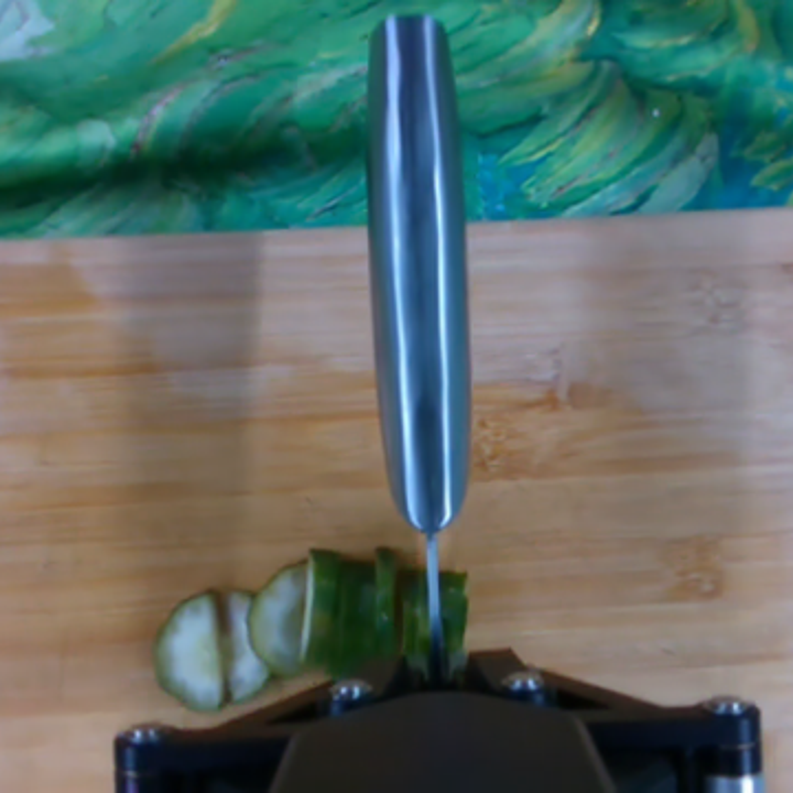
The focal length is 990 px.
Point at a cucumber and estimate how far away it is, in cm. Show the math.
Position in the image: (186, 642)
Edge pixels: (182, 602), (193, 707)
Size in pixels = √((193 − 182)² + (707 − 602)²) = 106 px
Real size ≈ 3.1 cm
Depth = focal length × real size ÷ size in pixels = 990 × 3.1 ÷ 106 = 29.0 cm
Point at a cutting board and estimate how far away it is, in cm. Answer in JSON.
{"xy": [98, 395], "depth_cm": 29.5}
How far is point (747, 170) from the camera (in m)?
0.312
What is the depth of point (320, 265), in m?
0.297
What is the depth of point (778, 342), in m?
0.301
